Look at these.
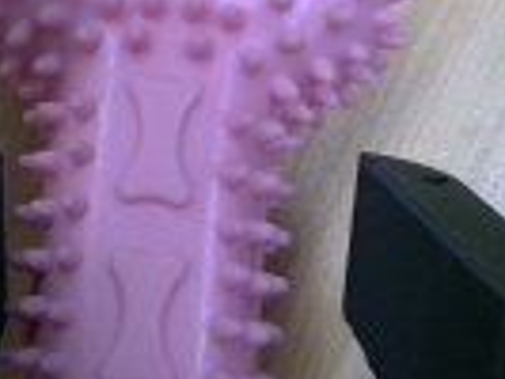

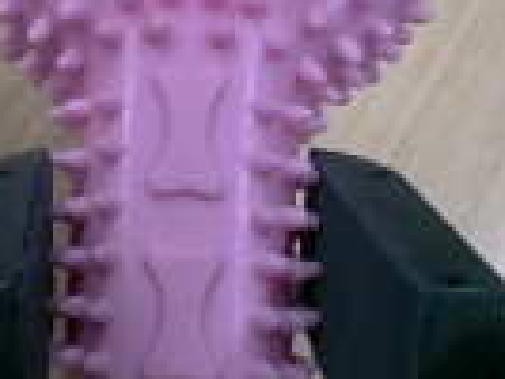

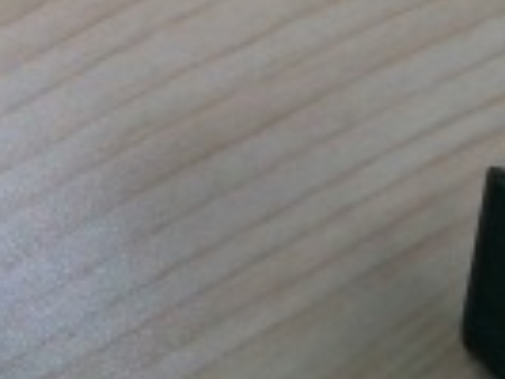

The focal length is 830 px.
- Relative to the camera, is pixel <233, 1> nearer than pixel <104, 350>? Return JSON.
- {"estimate": false}
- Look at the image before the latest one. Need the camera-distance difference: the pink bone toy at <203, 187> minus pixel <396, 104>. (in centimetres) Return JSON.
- {"estimate_cm": -11.3}
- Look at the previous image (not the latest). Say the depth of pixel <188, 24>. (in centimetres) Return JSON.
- {"estimate_cm": 8.4}
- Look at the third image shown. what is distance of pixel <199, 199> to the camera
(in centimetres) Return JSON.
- {"estimate_cm": 11.5}
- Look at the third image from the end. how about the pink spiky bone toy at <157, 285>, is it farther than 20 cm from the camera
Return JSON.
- {"estimate": false}
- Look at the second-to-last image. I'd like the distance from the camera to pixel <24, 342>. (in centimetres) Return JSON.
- {"estimate_cm": 7.4}
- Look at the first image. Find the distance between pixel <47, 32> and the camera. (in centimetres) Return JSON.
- {"estimate_cm": 8.3}
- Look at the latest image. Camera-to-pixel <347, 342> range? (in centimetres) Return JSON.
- {"estimate_cm": 10.9}
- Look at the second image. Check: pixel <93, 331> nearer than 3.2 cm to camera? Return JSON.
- {"estimate": false}
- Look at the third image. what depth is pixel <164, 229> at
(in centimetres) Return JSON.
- {"estimate_cm": 11.2}
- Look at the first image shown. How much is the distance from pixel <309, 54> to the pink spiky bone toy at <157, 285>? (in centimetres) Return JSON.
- {"estimate_cm": 2.9}
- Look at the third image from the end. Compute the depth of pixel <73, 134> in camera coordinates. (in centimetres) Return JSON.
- {"estimate_cm": 8.0}
